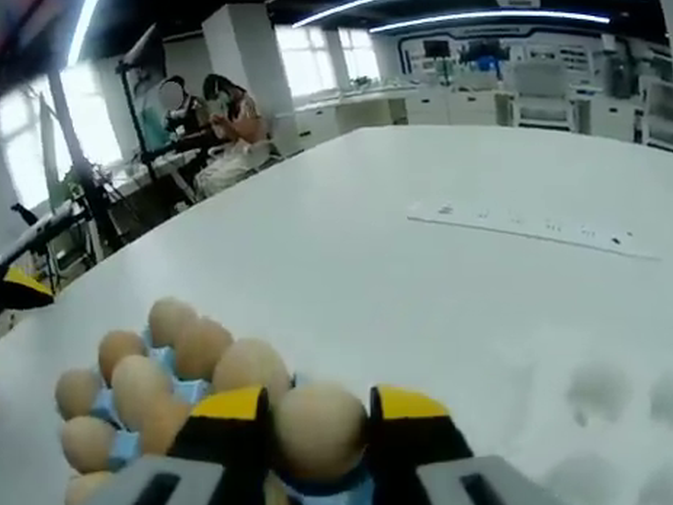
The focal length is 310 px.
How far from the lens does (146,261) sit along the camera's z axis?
396 mm

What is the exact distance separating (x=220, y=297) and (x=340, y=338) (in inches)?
5.39

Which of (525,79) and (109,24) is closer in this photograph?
(525,79)

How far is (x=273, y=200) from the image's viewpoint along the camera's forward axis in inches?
19.55

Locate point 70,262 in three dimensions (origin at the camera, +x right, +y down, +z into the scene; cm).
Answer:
(-170.4, 7.8, 141.1)

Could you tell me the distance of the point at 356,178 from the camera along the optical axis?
20.06 inches

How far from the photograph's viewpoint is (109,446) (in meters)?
0.10

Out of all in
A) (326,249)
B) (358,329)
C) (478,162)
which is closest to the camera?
(358,329)

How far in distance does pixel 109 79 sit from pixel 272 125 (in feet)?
10.88

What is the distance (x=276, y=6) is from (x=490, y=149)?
503.9 cm

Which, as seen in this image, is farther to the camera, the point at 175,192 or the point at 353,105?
the point at 353,105

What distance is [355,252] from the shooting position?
301 mm

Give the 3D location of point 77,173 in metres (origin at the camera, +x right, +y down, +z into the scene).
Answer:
(-0.601, -0.182, 0.505)

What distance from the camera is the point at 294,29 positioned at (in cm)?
453.5

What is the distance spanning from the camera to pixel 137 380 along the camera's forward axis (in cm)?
12.7

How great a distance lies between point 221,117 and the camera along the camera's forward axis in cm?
179.0

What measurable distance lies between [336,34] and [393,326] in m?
6.80

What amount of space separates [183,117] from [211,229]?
239.1 cm

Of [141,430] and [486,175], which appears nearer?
[141,430]

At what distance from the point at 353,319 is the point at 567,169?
44.3 cm

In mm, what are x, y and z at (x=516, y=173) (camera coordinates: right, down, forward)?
(278, -118, 399)

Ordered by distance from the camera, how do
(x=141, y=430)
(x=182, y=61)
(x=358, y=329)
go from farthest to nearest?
(x=182, y=61)
(x=358, y=329)
(x=141, y=430)

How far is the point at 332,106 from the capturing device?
2.84m
